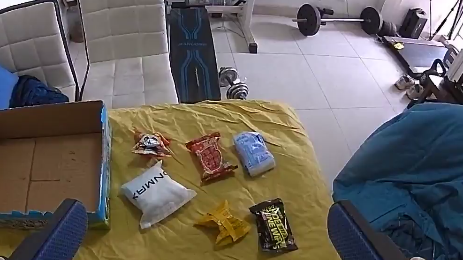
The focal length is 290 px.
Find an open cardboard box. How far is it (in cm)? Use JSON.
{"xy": [36, 166], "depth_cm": 58.8}
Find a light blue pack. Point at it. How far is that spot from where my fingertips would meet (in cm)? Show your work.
Where the fingertips would meet: pixel (208, 198), depth ≈ 12.9 cm
Light blue pack: pixel (253, 152), depth ≈ 62.0 cm
Forward = object depth − fingertip depth = 62.0 − 12.9 = 49.1 cm
Right of the fingertips ≈ 10.1 cm
Down from the fingertips ≈ 3.7 cm
Straight-line distance = √(forward² + right² + down²) = √(49.1² + 10.1² + 3.7²) = 50.3 cm
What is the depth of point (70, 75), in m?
1.166
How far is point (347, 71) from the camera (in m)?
2.104
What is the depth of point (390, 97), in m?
1.964
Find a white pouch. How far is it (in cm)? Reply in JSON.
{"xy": [158, 192], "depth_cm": 54.5}
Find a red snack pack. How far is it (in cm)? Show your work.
Position in the image: (209, 159)
Opposite edges: (202, 136), (221, 178)
Apparent size = √((221 − 202)² + (178 − 136)²) = 46 px
Real size ≈ 10.7 cm
Distance from the camera = focal length × real size ÷ apparent size = 290 × 10.7 ÷ 46 = 67.5 cm
